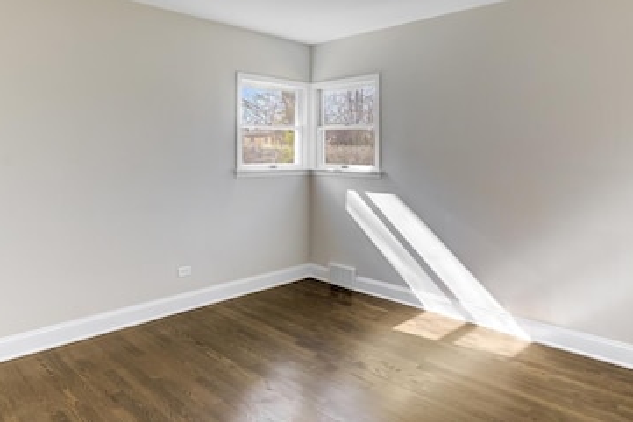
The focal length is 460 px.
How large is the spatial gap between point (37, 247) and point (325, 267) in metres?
2.71

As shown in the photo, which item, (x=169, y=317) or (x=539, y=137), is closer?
(x=539, y=137)

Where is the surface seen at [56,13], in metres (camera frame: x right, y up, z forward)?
(-1.85, 1.43, 3.19)

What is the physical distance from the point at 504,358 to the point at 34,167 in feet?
11.5

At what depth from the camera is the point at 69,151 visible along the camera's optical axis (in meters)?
3.39

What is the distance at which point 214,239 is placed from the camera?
14.3 ft

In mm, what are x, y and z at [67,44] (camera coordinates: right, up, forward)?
(-1802, 1221, 3272)

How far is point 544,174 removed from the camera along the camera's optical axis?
3363 mm

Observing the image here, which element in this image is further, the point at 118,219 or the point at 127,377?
the point at 118,219

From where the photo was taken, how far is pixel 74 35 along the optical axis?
329 centimetres

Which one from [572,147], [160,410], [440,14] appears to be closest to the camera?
[160,410]

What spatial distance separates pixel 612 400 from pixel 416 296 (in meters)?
1.77

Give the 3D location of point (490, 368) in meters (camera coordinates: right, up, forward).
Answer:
(1.14, -1.00, 3.14)

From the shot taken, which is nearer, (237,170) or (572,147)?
(572,147)

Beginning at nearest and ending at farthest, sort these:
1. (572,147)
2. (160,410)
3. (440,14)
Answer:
(160,410)
(572,147)
(440,14)

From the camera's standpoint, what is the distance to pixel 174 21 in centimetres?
383

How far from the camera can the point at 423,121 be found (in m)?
4.07

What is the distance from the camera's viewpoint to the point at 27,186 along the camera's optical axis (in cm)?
324

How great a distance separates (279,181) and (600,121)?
9.73 ft

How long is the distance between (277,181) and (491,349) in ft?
8.33

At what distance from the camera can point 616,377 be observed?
9.79ft

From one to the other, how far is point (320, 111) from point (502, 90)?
210 cm

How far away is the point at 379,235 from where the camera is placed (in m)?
4.52
